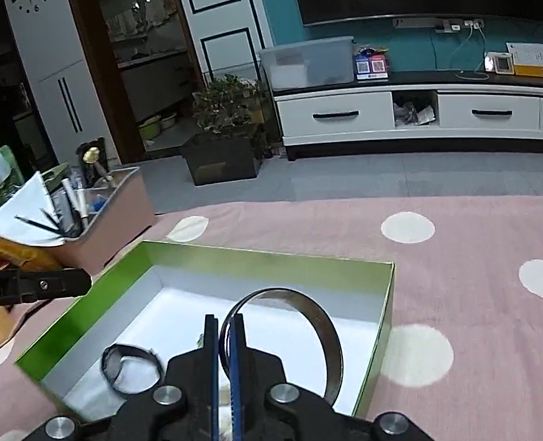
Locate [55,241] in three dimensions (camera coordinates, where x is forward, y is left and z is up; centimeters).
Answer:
(44.6, 31.5, -2.9)

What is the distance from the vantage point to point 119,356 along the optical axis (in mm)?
304

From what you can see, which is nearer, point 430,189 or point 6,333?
point 6,333

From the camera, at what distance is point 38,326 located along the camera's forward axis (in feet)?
1.257

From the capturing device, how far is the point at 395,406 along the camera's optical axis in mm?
233

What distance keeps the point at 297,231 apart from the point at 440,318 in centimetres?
23.3

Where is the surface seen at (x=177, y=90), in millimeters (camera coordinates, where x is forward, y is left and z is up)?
(3567, 993, 1433)

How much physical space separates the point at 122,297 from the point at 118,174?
28.9 cm

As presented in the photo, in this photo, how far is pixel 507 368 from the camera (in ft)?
0.755

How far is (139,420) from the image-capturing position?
0.216 ft

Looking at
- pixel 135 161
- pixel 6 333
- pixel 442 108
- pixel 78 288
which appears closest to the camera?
pixel 78 288

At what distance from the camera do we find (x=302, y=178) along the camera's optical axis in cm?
172.9

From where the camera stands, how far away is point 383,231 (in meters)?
0.441

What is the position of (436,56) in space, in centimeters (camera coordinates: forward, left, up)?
(168.1, -96.1, 92.3)

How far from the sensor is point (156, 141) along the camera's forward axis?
10.169ft

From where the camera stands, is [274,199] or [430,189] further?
[274,199]

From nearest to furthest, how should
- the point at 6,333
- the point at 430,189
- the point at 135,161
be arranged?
the point at 6,333
the point at 430,189
the point at 135,161

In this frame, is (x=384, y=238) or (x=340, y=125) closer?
(x=384, y=238)

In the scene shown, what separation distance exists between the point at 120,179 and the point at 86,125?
2.464 m

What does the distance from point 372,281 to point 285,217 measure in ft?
0.793

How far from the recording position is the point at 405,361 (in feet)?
0.877

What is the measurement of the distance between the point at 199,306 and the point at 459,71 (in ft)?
6.342

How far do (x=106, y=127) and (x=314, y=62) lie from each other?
1.759 meters
